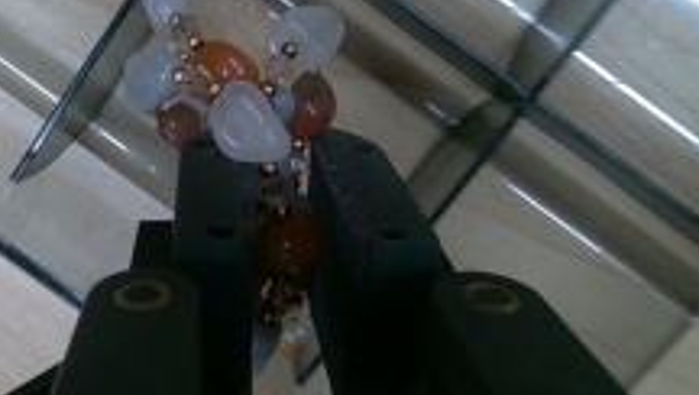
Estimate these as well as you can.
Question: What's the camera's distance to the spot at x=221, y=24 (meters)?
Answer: 0.130 m

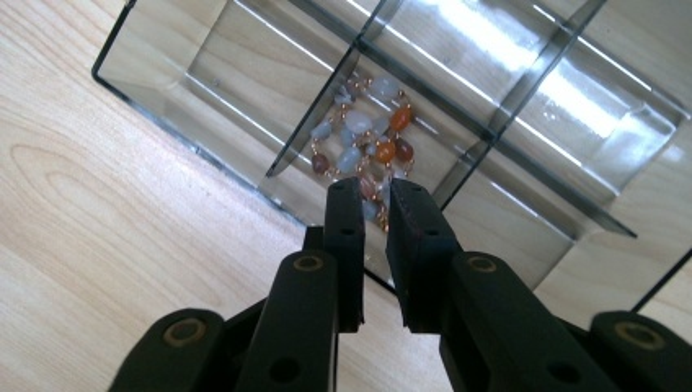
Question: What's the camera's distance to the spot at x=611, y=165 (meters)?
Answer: 0.143 m

